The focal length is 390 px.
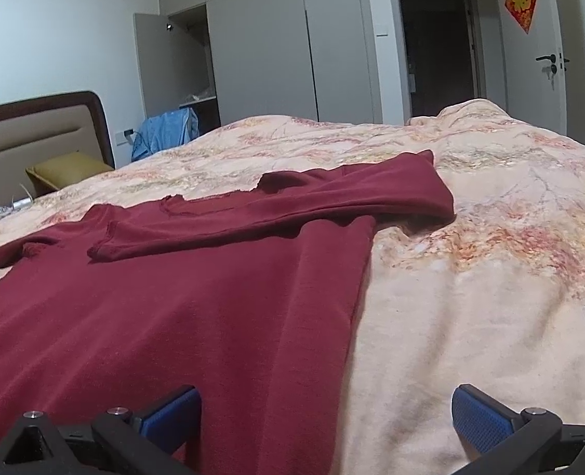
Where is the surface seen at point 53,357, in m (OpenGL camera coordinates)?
(-0.127, -0.057, -0.169)

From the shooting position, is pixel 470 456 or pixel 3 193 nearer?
pixel 470 456

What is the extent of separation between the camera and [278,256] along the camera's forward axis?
259 mm

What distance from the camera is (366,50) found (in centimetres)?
268.7

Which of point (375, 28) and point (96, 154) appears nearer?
point (96, 154)

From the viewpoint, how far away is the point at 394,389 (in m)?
0.14

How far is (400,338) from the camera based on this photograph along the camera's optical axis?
0.17 m

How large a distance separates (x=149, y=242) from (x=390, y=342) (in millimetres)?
235

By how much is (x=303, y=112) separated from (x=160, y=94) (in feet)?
4.10

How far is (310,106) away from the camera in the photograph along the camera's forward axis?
2934 millimetres

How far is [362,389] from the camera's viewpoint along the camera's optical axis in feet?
0.48

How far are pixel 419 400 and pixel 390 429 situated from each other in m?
0.02

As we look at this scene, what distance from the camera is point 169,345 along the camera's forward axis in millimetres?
168

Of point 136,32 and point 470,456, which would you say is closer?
point 470,456

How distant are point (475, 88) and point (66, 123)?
3929 mm

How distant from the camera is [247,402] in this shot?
0.14m

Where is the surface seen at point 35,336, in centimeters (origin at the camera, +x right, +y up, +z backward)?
(-16.4, -5.5, -20.1)

